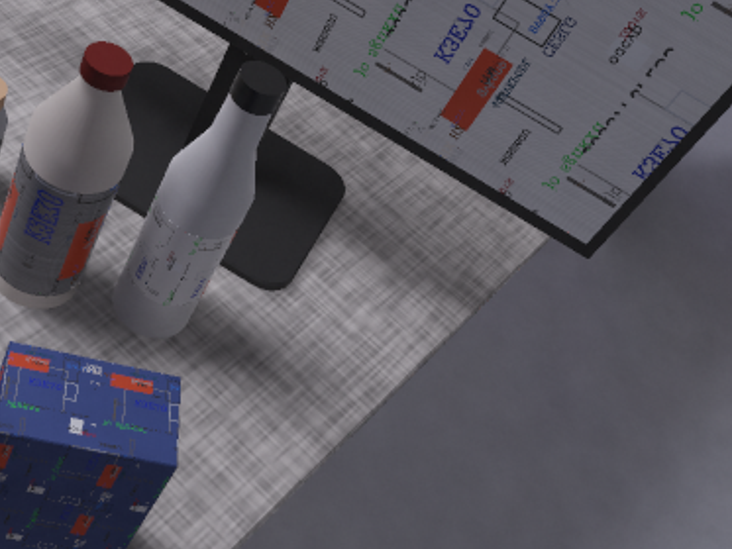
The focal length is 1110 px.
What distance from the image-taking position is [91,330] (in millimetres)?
778

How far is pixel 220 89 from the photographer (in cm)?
87.9

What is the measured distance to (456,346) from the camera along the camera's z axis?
1994 millimetres

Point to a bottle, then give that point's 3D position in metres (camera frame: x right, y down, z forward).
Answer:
[197, 210], at (-0.107, -0.041, 0.703)

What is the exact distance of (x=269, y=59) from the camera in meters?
0.836

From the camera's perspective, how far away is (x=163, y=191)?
71.6cm

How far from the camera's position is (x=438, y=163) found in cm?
84.7

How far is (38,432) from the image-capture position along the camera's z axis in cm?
53.5

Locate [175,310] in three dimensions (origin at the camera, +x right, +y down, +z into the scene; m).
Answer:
(-0.134, 0.026, 0.778)

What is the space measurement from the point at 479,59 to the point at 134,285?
28.5cm

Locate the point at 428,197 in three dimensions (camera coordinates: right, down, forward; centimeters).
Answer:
(5.6, -7.1, 103.8)

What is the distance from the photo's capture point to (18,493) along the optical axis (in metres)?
0.570
